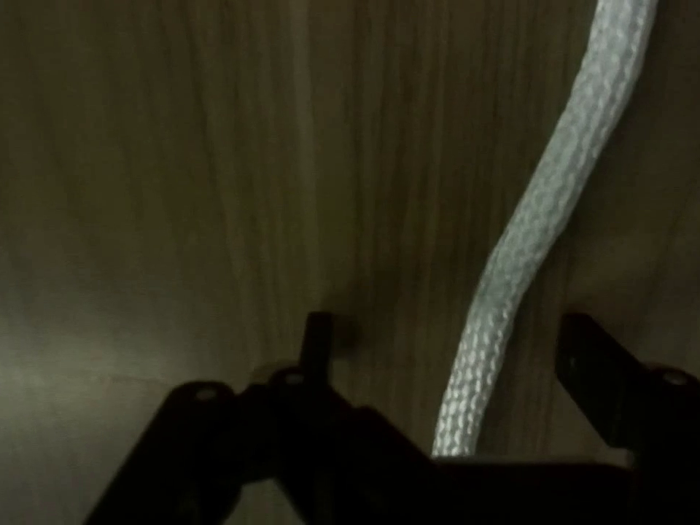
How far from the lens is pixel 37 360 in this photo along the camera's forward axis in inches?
6.76

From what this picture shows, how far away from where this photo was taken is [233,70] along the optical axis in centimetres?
14.2

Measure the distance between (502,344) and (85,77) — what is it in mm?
141

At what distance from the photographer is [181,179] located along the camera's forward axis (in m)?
0.152

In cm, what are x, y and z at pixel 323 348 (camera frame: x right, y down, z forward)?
(-0.7, 2.2, 13.7)

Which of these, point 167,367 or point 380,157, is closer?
point 380,157

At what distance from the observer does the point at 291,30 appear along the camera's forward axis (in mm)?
139

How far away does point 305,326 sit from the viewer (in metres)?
0.167

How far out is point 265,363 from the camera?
171 mm

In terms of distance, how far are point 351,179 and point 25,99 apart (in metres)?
0.091

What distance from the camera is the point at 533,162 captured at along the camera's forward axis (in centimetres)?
14.9

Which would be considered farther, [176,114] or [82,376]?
[82,376]

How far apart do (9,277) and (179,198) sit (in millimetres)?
60

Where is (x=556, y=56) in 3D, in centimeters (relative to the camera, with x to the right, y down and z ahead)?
(5.4, -5.4, 14.0)

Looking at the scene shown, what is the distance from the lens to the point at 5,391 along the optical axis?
0.176 metres

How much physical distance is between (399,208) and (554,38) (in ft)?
0.195

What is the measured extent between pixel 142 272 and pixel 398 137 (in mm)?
86

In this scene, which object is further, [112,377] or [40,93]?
[112,377]

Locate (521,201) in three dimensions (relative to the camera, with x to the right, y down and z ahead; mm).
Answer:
(49, -17, 152)

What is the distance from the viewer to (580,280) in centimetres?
16.1

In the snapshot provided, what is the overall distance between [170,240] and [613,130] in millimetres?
128
